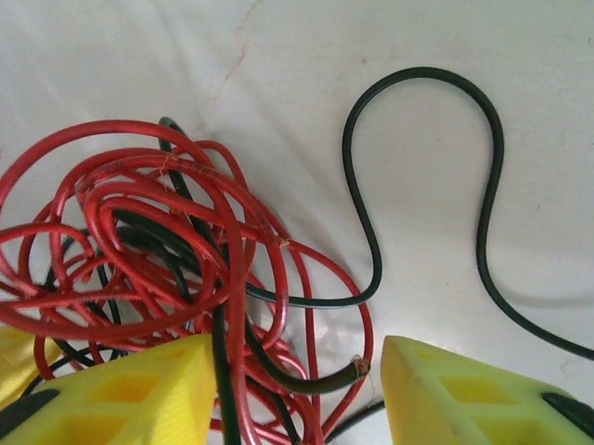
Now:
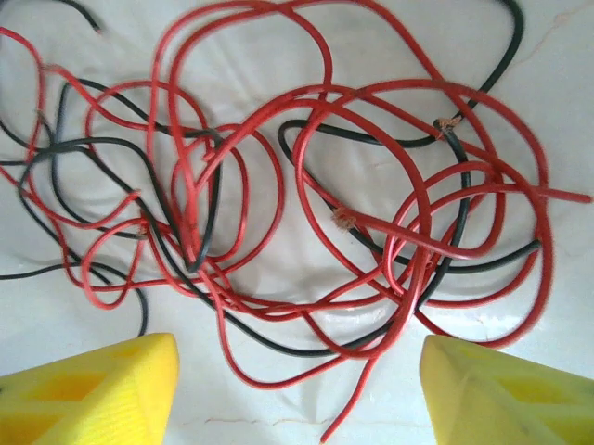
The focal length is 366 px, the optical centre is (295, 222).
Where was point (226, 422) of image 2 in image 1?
out of view
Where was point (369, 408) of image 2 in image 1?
out of view
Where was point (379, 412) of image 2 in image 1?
out of view
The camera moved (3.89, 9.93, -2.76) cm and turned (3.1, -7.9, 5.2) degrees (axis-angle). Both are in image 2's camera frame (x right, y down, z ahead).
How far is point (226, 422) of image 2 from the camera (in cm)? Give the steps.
Same point in image 1: out of view, so can't triangulate
Depth by eye ~ 22.5 cm
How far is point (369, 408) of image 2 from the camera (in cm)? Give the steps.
Same point in image 1: out of view, so can't triangulate
Depth by eye ~ 18.6 cm
